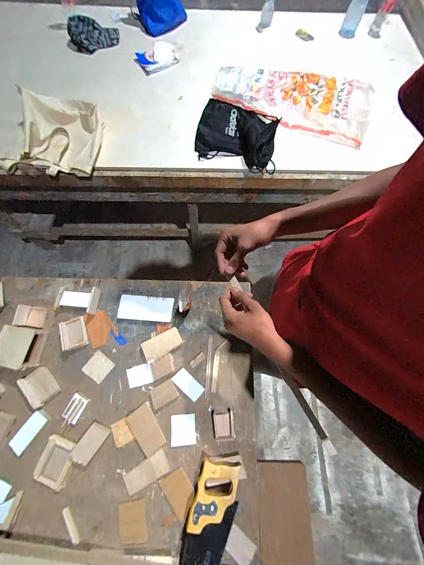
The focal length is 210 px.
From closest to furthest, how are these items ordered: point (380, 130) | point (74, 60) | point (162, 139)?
point (162, 139), point (74, 60), point (380, 130)

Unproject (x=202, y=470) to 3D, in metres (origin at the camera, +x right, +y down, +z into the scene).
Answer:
(-0.024, 0.476, 0.519)

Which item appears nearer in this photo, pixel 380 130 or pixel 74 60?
pixel 74 60

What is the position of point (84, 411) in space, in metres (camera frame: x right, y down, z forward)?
(-0.356, 0.361, 0.572)

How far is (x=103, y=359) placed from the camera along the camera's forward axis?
609mm

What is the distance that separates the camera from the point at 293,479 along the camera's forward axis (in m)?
0.55

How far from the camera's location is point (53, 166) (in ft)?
2.60

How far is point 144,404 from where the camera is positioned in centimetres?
58.5

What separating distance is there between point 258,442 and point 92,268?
163.5cm

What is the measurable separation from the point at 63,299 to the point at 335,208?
0.75 metres

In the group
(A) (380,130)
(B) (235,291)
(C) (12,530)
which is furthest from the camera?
(A) (380,130)

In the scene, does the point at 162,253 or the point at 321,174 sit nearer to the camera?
the point at 321,174

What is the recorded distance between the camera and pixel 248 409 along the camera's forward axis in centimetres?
59.3

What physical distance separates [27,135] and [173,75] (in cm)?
84.8

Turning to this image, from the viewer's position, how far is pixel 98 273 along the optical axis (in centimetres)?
159.3

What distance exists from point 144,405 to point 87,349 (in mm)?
246

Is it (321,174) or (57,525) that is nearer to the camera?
(57,525)

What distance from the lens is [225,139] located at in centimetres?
86.8

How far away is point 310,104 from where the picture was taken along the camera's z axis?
926 mm

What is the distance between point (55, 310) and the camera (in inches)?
25.32

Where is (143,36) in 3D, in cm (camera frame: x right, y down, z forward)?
(-42.1, -150.9, 125.9)

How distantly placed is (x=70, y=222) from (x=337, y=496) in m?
2.45

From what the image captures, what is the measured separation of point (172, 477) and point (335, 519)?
122.5cm
